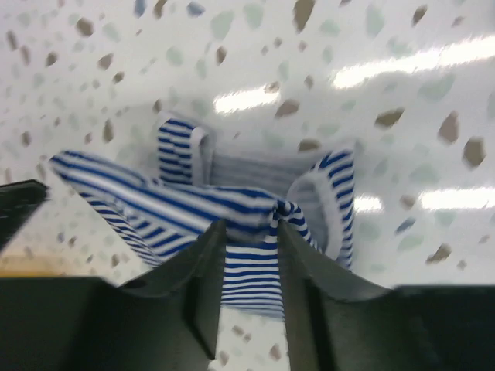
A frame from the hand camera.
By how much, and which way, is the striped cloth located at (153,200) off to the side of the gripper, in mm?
I need to move sideways to line up with the striped cloth located at (153,200), and the move is 57 mm left.
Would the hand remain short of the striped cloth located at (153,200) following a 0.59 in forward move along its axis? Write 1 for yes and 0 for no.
1
